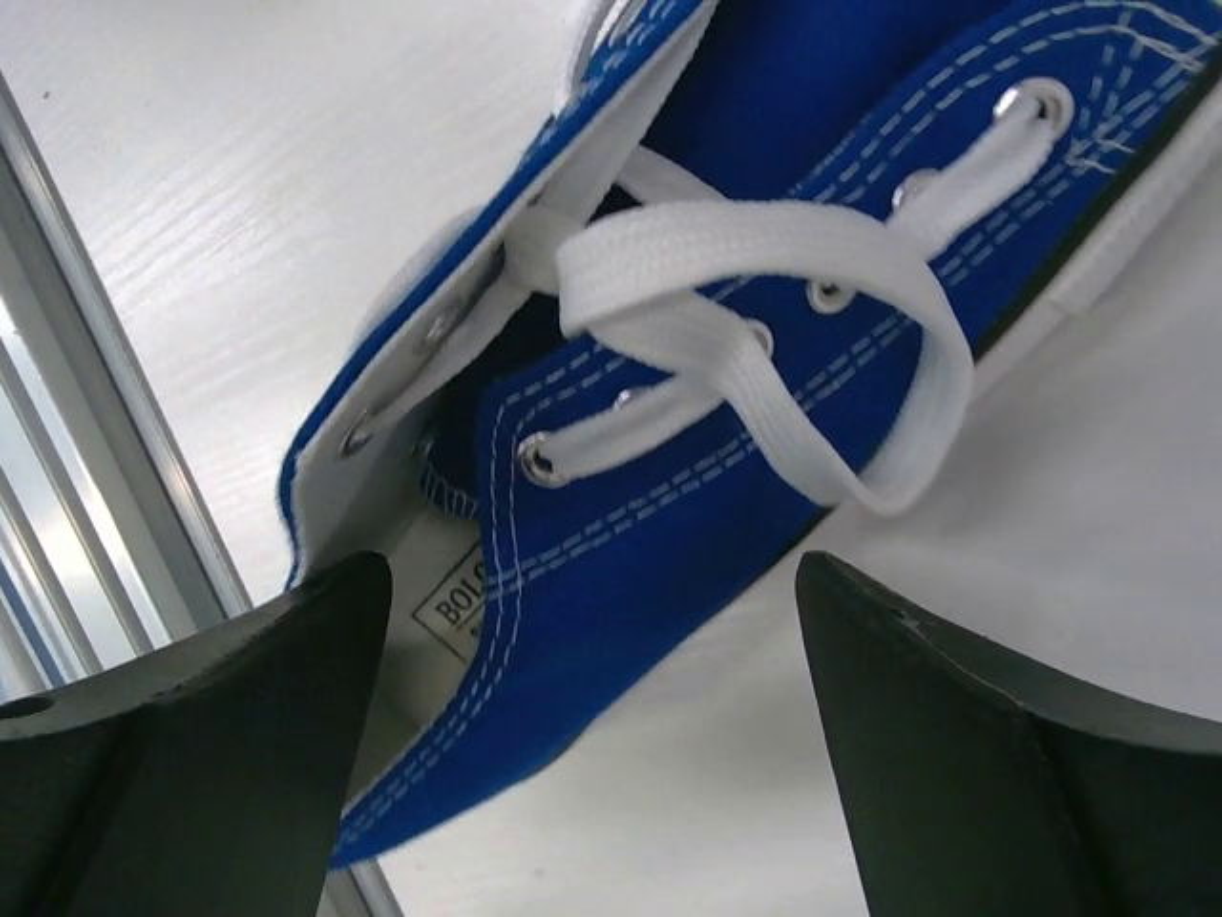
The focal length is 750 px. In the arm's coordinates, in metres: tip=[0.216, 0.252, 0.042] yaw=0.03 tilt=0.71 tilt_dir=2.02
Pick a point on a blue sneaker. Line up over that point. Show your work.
Blue sneaker: pixel (711, 325)
Going straight down, the gripper lands at: (592, 566)
Gap right in the image ≈ 0.028 m
Gap up in the image ≈ 0.049 m
Image right, in the arm's axes = (cos(yaw), sin(yaw)) = (cos(0.03), sin(0.03)) = (1.000, 0.030)
Image up, in the arm's axes = (-sin(yaw), cos(yaw)) = (-0.030, 1.000)
Move = gap right · image right + gap up · image up = 0.028 · (1.000, 0.030) + 0.049 · (-0.030, 1.000) = (0.027, 0.050) m
Goal = tip + move = (0.216, 0.252) + (0.027, 0.050) = (0.243, 0.302) m
Distance to move = √(0.027² + 0.050²) = 0.057 m
Lined up before moving (within 0.02 m)? 0.057 ≥ 0.02, so no
